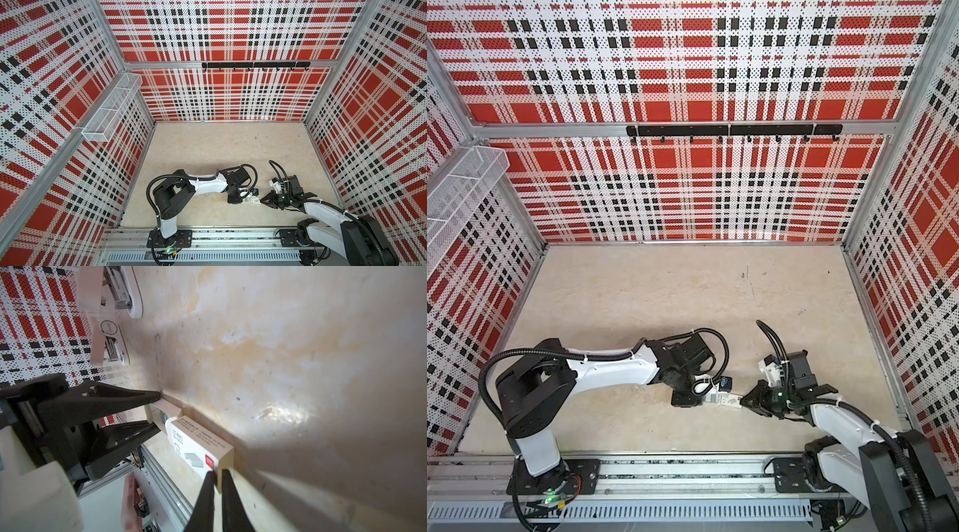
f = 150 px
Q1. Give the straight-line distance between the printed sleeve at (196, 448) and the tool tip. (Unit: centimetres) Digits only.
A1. 2.2

